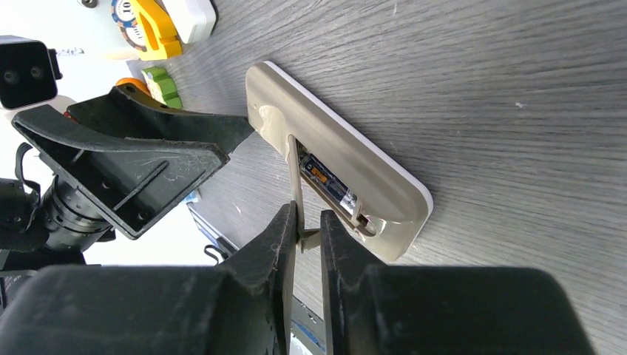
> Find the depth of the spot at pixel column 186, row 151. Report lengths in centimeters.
Close to 19.7 cm.
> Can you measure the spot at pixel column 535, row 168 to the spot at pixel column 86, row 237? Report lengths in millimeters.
Straight line: 318 mm.
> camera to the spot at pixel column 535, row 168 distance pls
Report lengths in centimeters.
Approximately 10.0 cm.
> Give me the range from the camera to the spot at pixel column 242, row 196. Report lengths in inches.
The spot at pixel column 242, row 196 sits about 14.5 in away.
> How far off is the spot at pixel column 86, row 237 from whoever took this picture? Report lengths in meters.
About 0.269 m from the camera.
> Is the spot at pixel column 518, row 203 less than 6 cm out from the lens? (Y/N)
N
